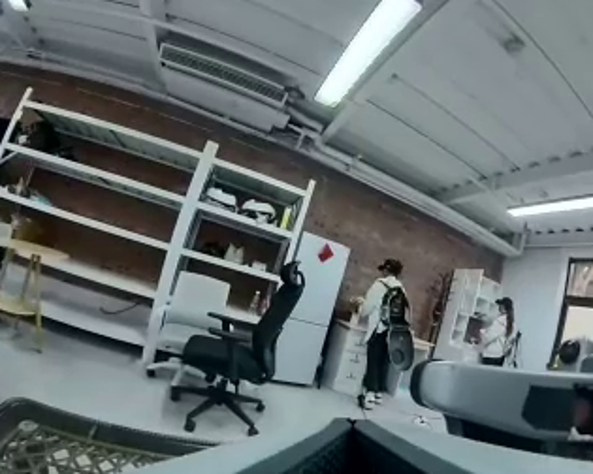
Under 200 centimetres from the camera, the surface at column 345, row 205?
no
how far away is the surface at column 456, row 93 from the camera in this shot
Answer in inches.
approximately 84.1 inches
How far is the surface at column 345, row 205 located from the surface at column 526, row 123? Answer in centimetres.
approximately 226.3 centimetres
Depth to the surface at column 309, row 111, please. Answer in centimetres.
approximately 322.5 centimetres
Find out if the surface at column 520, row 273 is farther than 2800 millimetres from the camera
yes
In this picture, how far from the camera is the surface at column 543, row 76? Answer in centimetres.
approximately 153.1 centimetres
